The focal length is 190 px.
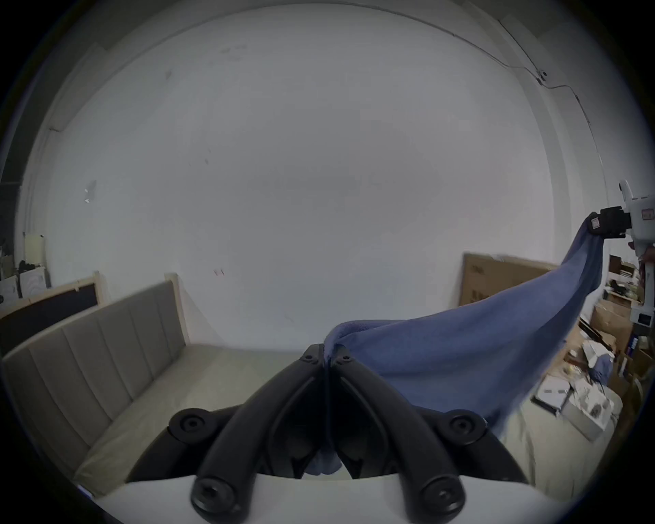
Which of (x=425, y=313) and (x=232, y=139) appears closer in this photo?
(x=232, y=139)

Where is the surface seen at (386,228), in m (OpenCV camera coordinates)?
(0.266, -0.157, 0.847)

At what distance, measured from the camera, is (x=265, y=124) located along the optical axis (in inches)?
29.31

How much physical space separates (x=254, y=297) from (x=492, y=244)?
4.467 feet

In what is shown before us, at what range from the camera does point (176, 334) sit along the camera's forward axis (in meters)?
0.728

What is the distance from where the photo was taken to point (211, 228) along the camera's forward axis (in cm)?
79.2

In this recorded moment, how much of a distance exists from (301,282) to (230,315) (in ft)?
1.301

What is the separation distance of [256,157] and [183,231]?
1.674ft

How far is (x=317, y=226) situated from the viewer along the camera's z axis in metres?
0.827

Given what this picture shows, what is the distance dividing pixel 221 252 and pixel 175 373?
1.948 ft

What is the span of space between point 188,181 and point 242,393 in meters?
0.981

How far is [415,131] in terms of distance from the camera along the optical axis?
78.8 cm

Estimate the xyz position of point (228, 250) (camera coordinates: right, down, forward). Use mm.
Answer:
(-455, -56, 812)

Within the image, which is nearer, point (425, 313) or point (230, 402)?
point (230, 402)

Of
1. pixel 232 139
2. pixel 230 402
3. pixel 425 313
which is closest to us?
pixel 230 402

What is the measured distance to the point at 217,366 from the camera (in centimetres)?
68.2

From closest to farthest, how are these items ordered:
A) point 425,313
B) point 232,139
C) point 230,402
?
point 230,402 < point 232,139 < point 425,313

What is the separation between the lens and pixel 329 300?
872 millimetres

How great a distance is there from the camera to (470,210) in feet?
2.819

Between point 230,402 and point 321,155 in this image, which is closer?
point 230,402

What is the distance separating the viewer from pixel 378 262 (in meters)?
0.865

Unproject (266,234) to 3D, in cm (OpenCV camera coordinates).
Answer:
(-27.0, -12.5, 81.5)

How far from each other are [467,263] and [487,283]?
182 millimetres
